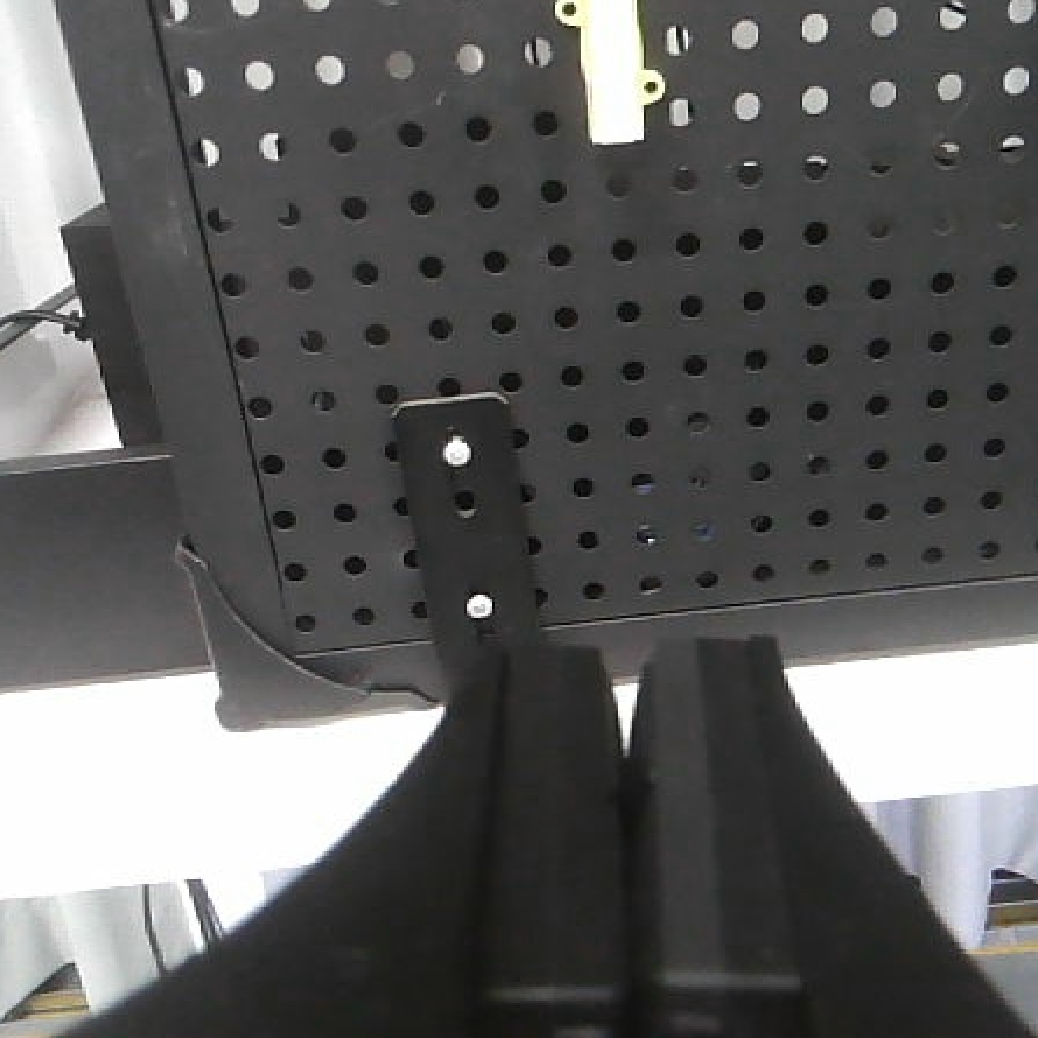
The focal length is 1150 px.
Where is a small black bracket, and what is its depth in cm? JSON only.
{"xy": [467, 530], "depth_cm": 30.7}
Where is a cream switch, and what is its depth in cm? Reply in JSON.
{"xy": [609, 57], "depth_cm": 25.4}
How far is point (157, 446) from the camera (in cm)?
33.5
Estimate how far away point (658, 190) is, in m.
0.280
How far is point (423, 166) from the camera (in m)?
0.274
